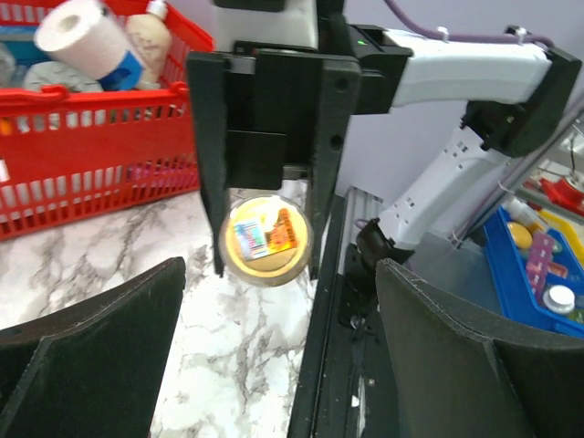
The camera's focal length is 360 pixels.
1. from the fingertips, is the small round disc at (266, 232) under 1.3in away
yes
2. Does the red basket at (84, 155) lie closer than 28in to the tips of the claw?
yes
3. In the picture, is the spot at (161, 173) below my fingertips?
no
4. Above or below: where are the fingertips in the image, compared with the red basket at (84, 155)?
below
